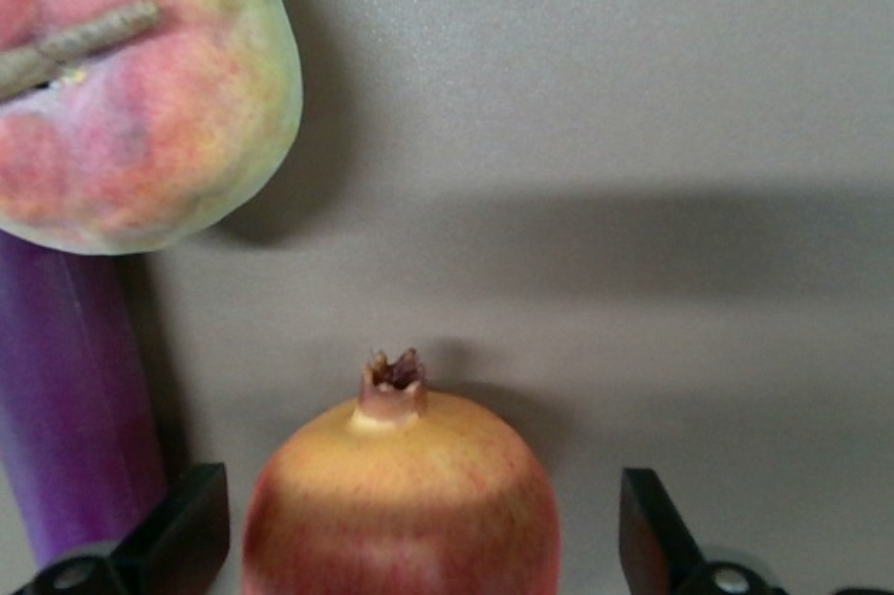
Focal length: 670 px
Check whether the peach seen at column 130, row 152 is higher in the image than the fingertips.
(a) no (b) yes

b

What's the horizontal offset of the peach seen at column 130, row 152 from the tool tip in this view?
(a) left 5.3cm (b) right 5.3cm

a

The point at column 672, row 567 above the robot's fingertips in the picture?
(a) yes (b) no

b

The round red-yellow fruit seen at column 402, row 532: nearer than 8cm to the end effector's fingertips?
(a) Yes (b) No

a

